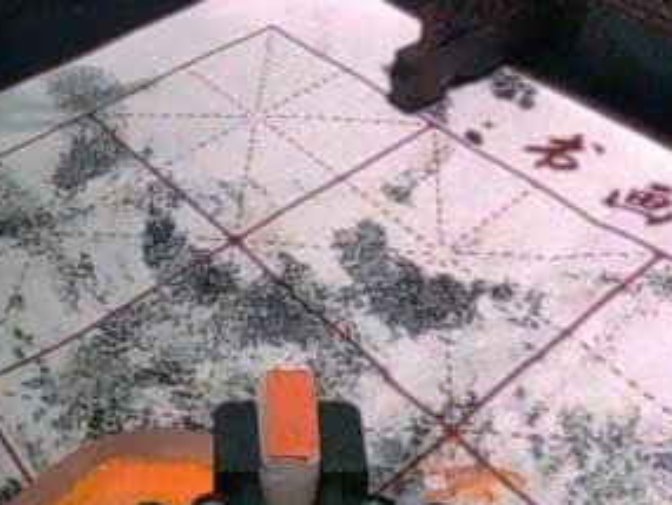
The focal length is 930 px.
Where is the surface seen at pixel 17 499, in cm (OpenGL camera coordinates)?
(-8.1, -6.3, -23.9)

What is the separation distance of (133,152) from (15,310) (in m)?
0.084

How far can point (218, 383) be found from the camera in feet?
0.920

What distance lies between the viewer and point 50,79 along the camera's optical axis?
38.8 cm

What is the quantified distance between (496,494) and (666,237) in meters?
0.115

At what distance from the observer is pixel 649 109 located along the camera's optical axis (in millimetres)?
369

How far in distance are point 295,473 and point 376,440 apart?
0.111 m

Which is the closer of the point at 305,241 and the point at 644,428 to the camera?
the point at 644,428

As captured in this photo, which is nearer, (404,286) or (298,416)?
(298,416)

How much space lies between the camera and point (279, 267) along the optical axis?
0.312 meters

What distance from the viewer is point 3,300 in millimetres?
301

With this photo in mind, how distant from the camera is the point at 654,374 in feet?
0.927

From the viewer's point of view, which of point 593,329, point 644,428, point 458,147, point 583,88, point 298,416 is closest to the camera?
point 298,416

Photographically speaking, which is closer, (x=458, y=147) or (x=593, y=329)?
(x=593, y=329)

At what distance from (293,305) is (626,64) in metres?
0.186

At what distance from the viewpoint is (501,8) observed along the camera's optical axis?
362 millimetres

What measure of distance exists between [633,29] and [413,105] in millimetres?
113

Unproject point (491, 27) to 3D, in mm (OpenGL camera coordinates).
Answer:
(62, 90, -368)

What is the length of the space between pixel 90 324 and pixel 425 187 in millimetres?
127

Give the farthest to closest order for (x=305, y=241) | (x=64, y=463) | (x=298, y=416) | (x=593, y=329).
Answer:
1. (x=305, y=241)
2. (x=593, y=329)
3. (x=64, y=463)
4. (x=298, y=416)

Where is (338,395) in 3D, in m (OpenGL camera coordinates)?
(0.000, -0.041, -0.277)

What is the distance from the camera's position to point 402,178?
0.344 meters

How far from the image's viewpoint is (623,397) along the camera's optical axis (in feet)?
0.908
